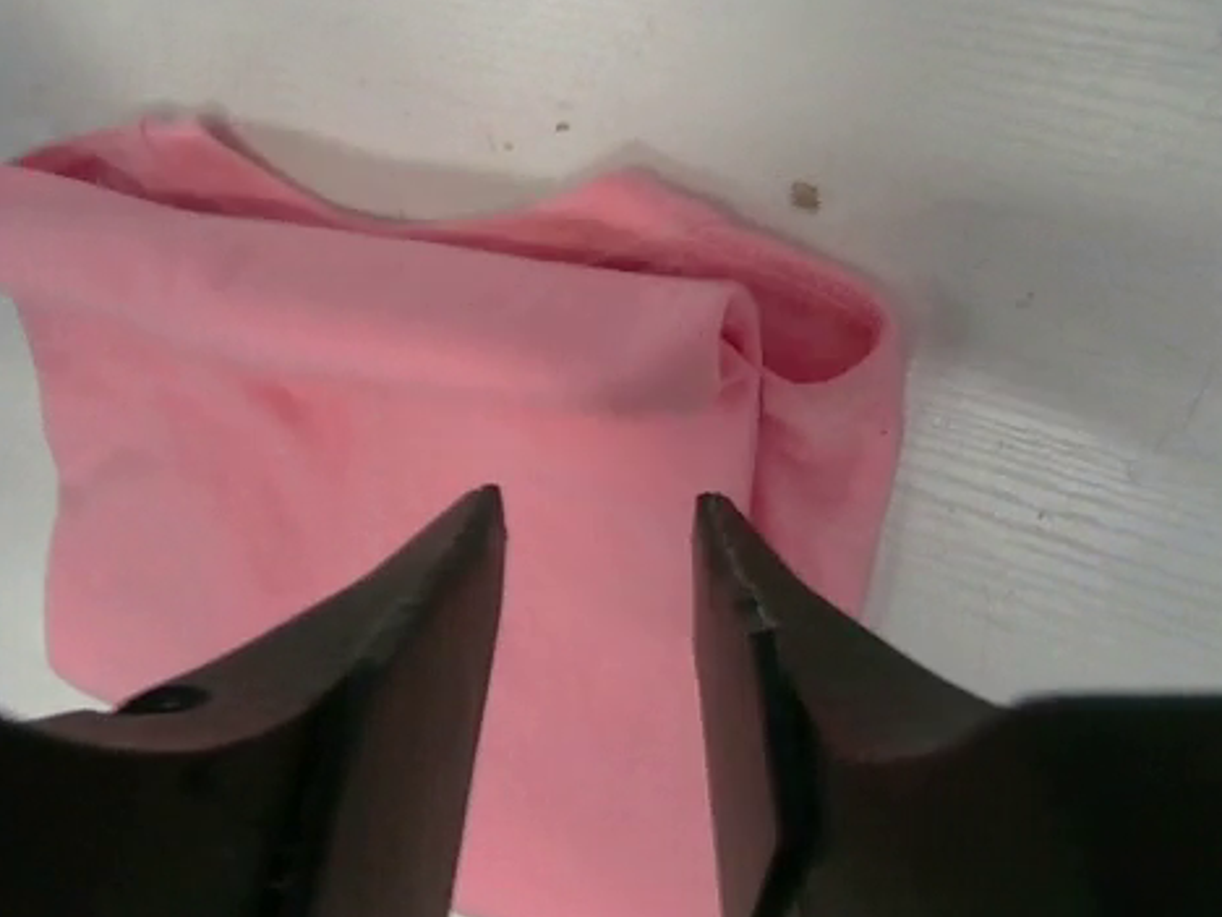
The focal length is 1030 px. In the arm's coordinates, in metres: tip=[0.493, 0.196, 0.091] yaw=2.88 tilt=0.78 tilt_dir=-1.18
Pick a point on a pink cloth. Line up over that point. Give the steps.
Pink cloth: pixel (165, 249)
Going straight down, the gripper lands at: (735, 432)
Error right in the picture ≈ -0.129 m
Error up in the picture ≈ 0.026 m
Picture right, in the arm's axes = (cos(yaw), sin(yaw)) = (cos(2.88), sin(2.88)) = (-0.966, 0.259)
Picture up, in the arm's axes = (-sin(yaw), cos(yaw)) = (-0.259, -0.966)
Move = error right × picture right + error up × picture up = -0.129 × (-0.966, 0.259) + 0.026 × (-0.259, -0.966) = (0.118, -0.059) m
Target = tip + move = (0.493, 0.196) + (0.118, -0.059) = (0.611, 0.137) m
Length of the move = √(0.118² + (-0.059)²) = 0.132 m
Lined up before moving (within 0.02 m)? 0.132 ≥ 0.02, so no
